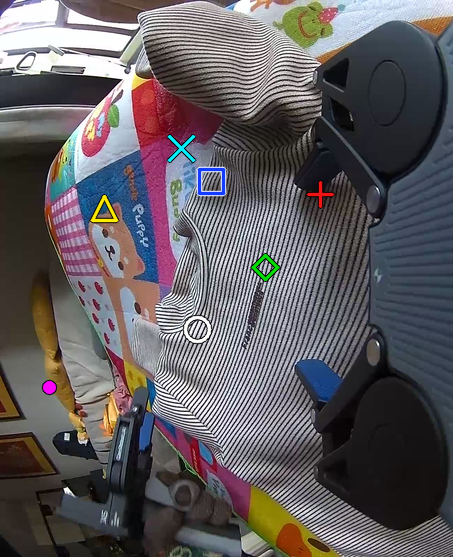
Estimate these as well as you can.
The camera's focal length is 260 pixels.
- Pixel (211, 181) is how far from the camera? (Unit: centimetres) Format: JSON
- {"estimate_cm": 20.3}
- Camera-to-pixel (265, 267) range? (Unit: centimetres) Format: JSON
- {"estimate_cm": 17.9}
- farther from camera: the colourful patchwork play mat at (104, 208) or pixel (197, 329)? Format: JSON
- {"estimate": "colourful patchwork play mat at (104, 208)"}
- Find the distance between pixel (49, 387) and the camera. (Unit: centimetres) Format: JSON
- {"estimate_cm": 128.7}
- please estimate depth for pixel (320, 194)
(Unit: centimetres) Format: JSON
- {"estimate_cm": 13.9}
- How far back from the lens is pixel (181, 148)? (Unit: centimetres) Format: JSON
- {"estimate_cm": 26.4}
